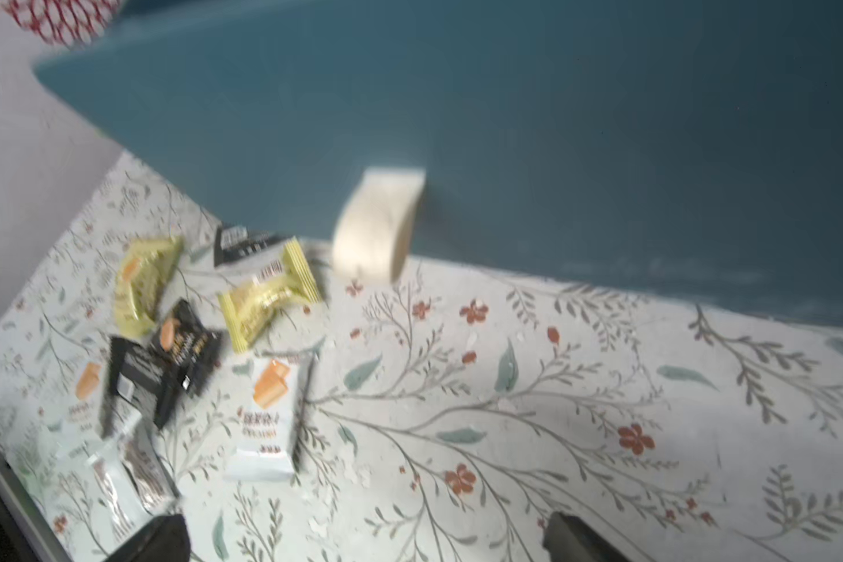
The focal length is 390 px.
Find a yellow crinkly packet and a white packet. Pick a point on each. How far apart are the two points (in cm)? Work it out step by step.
Yellow crinkly packet: pixel (284, 282), depth ≈ 29.2 cm
White packet: pixel (264, 433), depth ≈ 26.0 cm
Gap across the image ≈ 9.8 cm
Depth gap = 29.2 - 26.0 = 3.2 cm
Total distance = sqrt(gap across the image^2 + depth gap^2) = sqrt(9.8^2 + 3.2^2) = 10.3 cm
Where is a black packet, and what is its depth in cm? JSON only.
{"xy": [183, 342], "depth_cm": 32.0}
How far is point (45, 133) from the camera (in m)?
0.548
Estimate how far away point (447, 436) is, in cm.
22.7
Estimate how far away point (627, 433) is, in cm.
19.3
